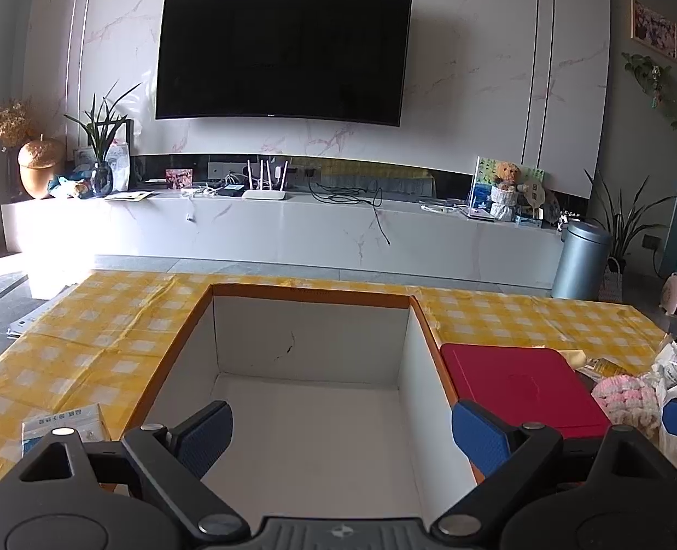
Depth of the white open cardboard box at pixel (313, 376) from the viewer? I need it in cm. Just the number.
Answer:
43.1
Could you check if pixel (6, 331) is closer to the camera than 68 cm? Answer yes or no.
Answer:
no
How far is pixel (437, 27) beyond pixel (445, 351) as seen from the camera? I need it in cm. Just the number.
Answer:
134.5
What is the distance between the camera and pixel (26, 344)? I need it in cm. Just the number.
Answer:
43.4
